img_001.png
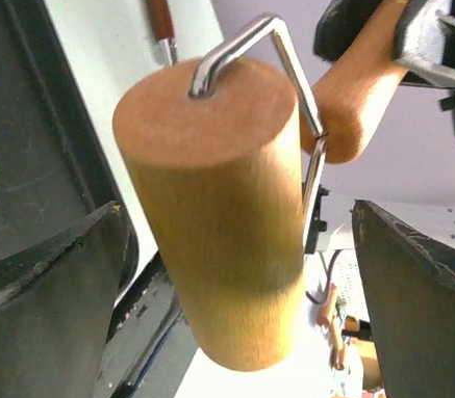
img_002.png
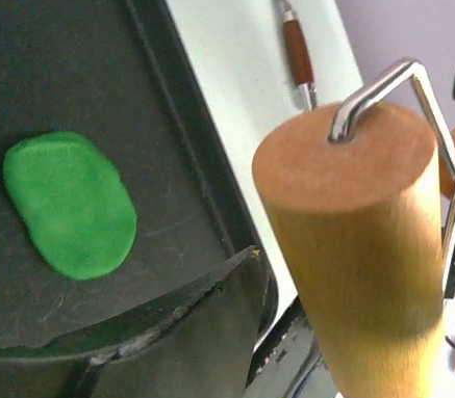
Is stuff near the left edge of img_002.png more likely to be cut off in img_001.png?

yes

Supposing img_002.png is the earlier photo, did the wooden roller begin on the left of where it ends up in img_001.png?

no

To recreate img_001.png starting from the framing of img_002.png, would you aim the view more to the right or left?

right

